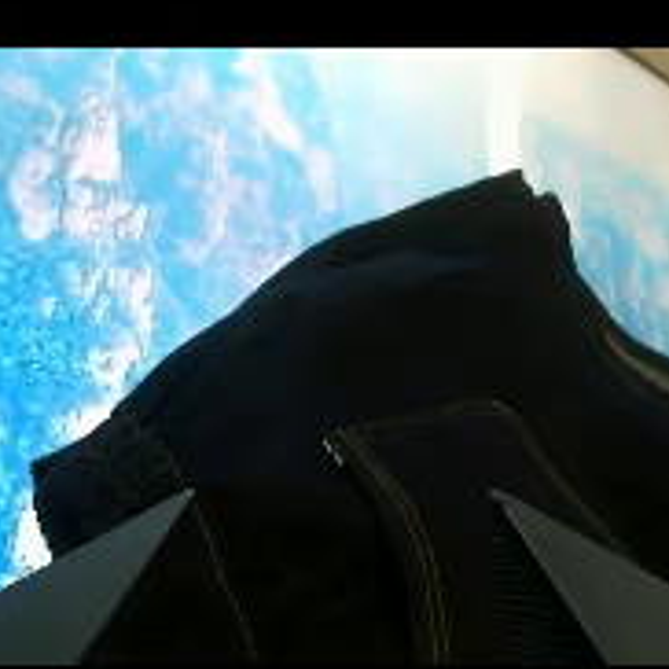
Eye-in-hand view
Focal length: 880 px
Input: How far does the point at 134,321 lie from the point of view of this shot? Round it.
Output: 17 in.
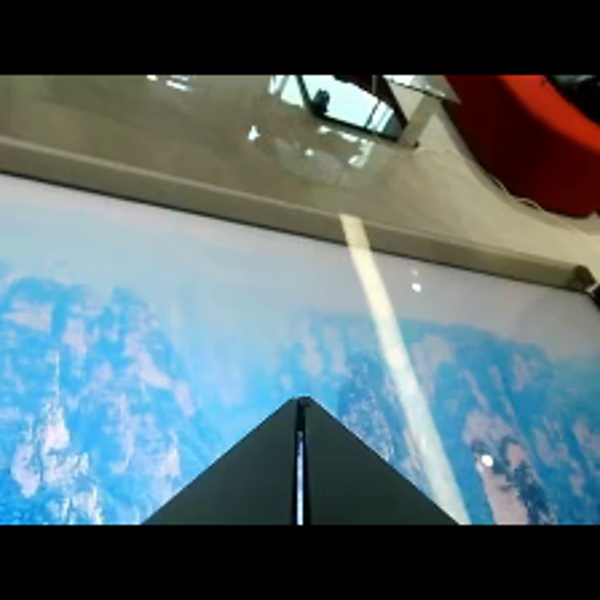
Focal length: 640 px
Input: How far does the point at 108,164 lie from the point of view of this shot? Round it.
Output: 39 in.
